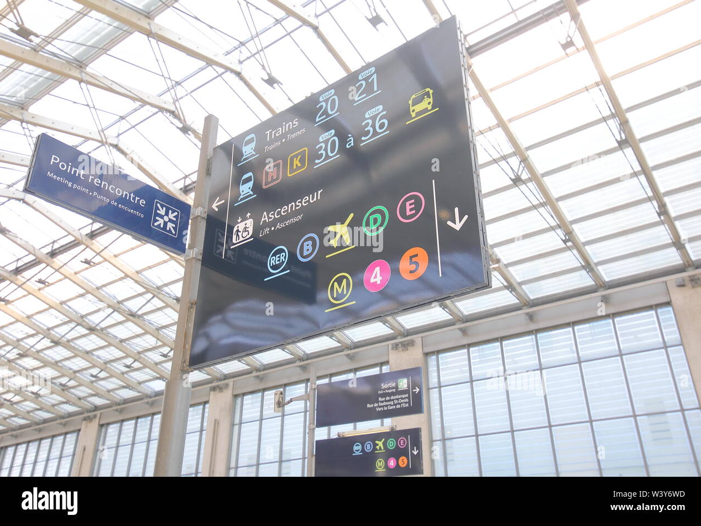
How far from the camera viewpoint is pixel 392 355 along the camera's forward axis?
25.7 meters

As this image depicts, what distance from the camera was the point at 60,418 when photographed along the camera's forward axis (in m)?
38.3

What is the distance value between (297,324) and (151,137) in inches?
664

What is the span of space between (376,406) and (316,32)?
10.3m

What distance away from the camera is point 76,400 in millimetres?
36457

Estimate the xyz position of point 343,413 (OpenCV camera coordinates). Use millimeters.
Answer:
(-192, 4185, 16188)

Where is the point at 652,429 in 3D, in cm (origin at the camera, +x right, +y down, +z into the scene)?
(1008, 555, 1936)

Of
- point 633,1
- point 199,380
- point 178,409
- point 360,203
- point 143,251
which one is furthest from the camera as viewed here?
point 199,380

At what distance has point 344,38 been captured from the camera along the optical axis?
53.1 ft

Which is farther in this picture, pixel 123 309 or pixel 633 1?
pixel 123 309

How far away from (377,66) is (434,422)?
63.7 ft

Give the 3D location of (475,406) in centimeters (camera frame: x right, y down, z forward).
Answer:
(490, 565, 2285)

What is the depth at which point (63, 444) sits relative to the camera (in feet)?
124

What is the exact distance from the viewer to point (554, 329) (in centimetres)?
2267

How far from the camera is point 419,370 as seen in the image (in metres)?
16.5

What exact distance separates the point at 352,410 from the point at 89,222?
15412 millimetres

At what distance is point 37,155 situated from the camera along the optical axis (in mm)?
6768

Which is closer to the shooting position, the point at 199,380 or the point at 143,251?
the point at 143,251

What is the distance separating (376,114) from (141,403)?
32.4 m

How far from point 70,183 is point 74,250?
21.2 metres

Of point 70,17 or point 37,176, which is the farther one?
point 70,17

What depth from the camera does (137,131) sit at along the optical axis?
20286 mm

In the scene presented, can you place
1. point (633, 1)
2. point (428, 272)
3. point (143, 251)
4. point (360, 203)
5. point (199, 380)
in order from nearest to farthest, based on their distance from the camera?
1. point (428, 272)
2. point (360, 203)
3. point (633, 1)
4. point (143, 251)
5. point (199, 380)
